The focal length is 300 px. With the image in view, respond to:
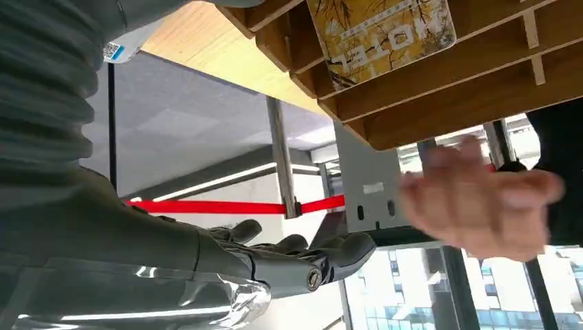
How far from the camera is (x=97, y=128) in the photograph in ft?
7.601

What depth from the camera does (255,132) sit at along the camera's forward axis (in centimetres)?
292.3

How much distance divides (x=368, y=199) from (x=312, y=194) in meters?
2.876

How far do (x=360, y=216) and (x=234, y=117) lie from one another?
175.6 centimetres

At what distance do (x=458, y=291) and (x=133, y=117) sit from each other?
3341mm

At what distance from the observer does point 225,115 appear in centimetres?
243.6

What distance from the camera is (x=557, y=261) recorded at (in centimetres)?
268.7

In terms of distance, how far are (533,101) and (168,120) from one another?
8.254ft

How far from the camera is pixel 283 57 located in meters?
0.159

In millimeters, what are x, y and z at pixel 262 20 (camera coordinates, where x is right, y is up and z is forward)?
(-14, 68, 138)

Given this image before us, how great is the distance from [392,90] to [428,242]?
82.8cm

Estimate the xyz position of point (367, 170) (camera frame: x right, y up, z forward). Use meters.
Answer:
(0.261, -0.009, 1.032)

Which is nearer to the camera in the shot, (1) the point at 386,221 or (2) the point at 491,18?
(2) the point at 491,18

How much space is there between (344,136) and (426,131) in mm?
918

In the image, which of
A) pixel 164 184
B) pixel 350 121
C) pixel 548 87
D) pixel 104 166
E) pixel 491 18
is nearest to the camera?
pixel 491 18

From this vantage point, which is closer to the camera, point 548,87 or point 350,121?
point 548,87

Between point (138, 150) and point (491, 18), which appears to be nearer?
point (491, 18)

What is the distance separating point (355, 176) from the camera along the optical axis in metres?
1.048

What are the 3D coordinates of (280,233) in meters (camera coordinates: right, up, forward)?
(-0.120, -0.704, 3.181)

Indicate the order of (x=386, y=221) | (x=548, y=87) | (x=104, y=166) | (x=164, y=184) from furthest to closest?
1. (x=164, y=184)
2. (x=104, y=166)
3. (x=386, y=221)
4. (x=548, y=87)

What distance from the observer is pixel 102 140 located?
2563 millimetres

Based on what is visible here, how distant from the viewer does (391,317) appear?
12.246 feet

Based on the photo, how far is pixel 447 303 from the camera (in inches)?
133.41
